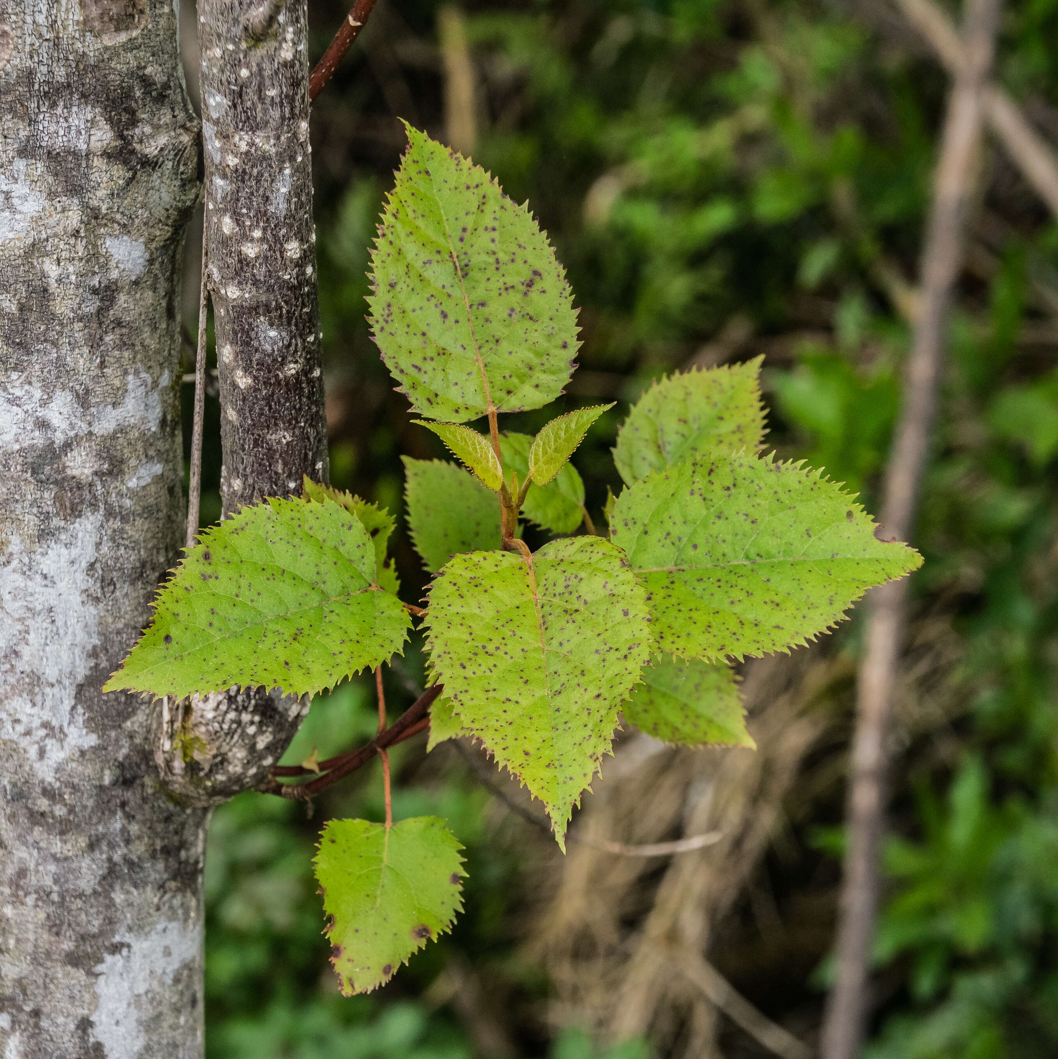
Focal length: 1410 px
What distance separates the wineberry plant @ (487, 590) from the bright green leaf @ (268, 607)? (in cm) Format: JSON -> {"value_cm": 6.1}
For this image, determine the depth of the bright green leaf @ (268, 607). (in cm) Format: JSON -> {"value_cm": 39.4}
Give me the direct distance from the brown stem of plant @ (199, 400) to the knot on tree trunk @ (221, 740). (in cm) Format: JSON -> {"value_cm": 10.5}
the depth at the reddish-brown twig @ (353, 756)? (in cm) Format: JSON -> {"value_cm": 45.4}
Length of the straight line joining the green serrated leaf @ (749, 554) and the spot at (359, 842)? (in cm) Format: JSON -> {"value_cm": 14.9}
